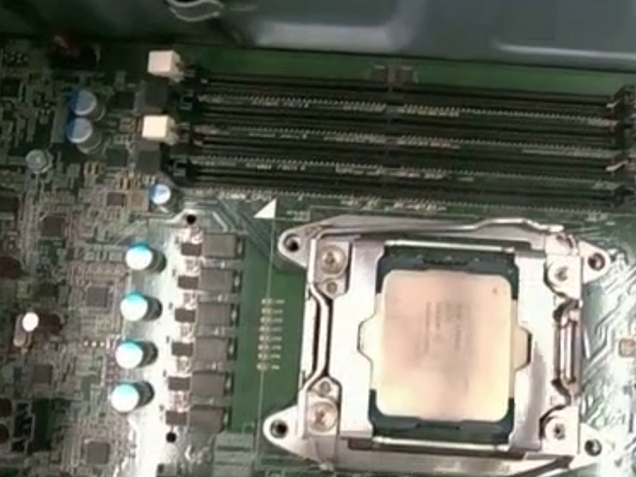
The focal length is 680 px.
Q1. I'd like the distance from the camera to point (x=407, y=261). In cm, please.
A1. 20.5 centimetres

Q2. Is point (x=278, y=45) farther from the camera than point (x=549, y=7), or is it the other way around?
A2. point (x=278, y=45)

Q3. Can you tell how far the cpu cover @ (x=328, y=330) is from the camera, in cm?
A3. 20.2 centimetres

Q4. How far back from the lens is point (x=240, y=177), in cm?
A4. 21.3 centimetres

